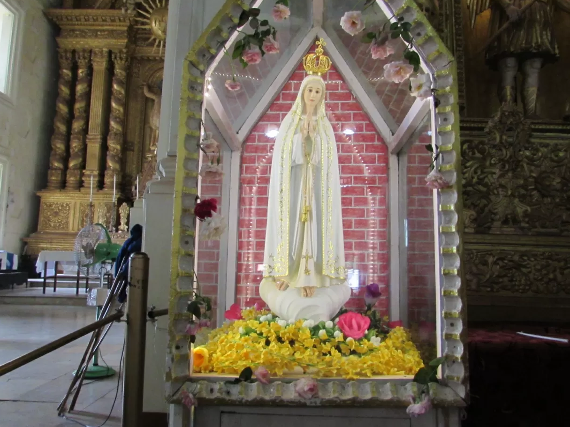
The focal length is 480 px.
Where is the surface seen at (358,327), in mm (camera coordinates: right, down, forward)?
(353, 549, 2294)

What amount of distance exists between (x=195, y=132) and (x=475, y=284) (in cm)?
189

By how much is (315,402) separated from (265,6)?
5.30 feet

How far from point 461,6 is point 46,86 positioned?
10.2m

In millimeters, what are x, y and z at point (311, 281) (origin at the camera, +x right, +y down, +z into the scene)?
(142, 361, 2530)

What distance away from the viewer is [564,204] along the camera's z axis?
2971mm

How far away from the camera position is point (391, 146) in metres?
2.74

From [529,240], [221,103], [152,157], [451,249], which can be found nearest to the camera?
[451,249]

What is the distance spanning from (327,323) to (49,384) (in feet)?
7.08

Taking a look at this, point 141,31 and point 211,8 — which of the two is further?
point 141,31

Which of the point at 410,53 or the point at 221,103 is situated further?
the point at 221,103

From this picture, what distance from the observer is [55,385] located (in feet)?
10.7

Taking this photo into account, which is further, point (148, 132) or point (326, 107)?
point (148, 132)

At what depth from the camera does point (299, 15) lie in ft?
8.22

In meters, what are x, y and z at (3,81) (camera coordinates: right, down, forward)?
(-5.69, -2.67, 9.73)

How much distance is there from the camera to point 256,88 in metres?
2.68

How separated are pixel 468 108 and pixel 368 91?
4.09 ft

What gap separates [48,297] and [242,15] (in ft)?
23.7

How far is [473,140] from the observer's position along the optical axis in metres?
3.02

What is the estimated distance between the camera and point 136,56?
11225 millimetres

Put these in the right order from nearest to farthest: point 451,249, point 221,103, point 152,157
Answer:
point 451,249 < point 221,103 < point 152,157

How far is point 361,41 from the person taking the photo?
2.33 metres

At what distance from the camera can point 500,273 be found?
2.81 m
